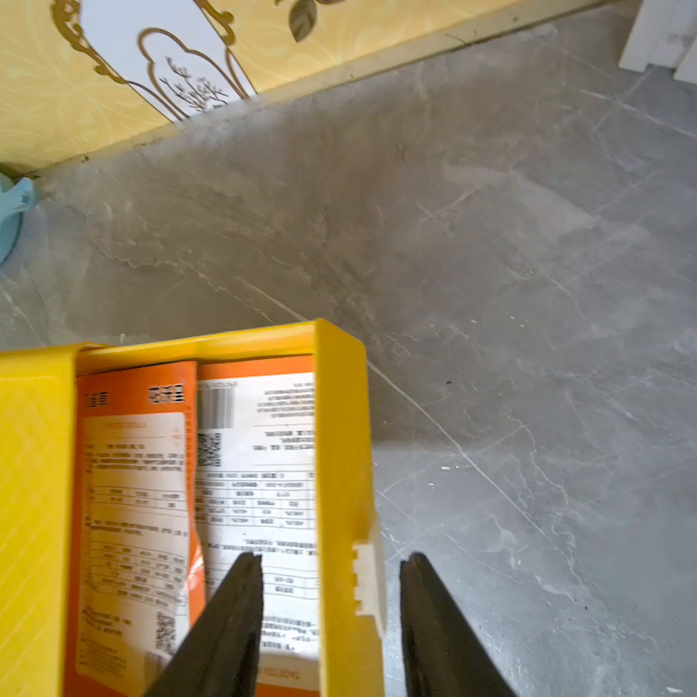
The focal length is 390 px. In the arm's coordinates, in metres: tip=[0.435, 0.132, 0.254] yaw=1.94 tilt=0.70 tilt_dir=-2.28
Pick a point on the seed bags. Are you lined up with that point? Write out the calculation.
Seed bags: pixel (261, 459)
Where the gripper would land if lowered vertically: (433, 458)
Offset right in the image ≈ -0.067 m
Offset up in the image ≈ 0.013 m
Image right, in the arm's axes = (cos(yaw), sin(yaw)) = (cos(1.94), sin(1.94)) = (-0.361, 0.933)
Image up, in the arm's axes = (-sin(yaw), cos(yaw)) = (-0.933, -0.361)
Move = offset right · image right + offset up · image up = -0.067 · (-0.361, 0.933) + 0.013 · (-0.933, -0.361) = (0.012, -0.067) m
Goal = tip + move = (0.435, 0.132) + (0.012, -0.067) = (0.447, 0.065) m
Length of the move = √(0.012² + (-0.067)²) = 0.068 m
Lined up (within 0.02 m)? 0.068 ≥ 0.02, so no
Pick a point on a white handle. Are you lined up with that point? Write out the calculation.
White handle: pixel (370, 574)
Where the gripper would land if lowered vertically: (433, 458)
Offset right in the image ≈ -0.003 m
Offset up in the image ≈ -0.019 m
Image right, in the arm's axes = (cos(yaw), sin(yaw)) = (cos(1.94), sin(1.94)) = (-0.361, 0.933)
Image up, in the arm's axes = (-sin(yaw), cos(yaw)) = (-0.933, -0.361)
Move = offset right · image right + offset up · image up = -0.003 · (-0.361, 0.933) + (-0.019) · (-0.933, -0.361) = (0.019, 0.004) m
Goal = tip + move = (0.435, 0.132) + (0.019, 0.004) = (0.454, 0.136) m
Length of the move = √(0.019² + 0.004²) = 0.019 m
Lined up (within 0.02 m)? 0.019 < 0.02, so yes
